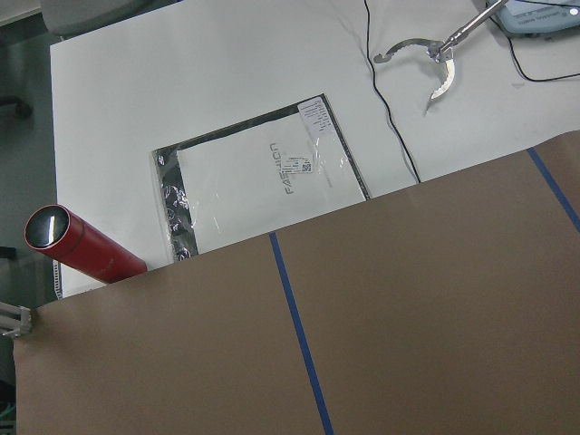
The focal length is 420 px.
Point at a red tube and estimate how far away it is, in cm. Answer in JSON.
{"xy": [83, 253], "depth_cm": 56.5}
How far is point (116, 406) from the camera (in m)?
0.552
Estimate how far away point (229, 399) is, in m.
0.537
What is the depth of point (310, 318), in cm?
56.4
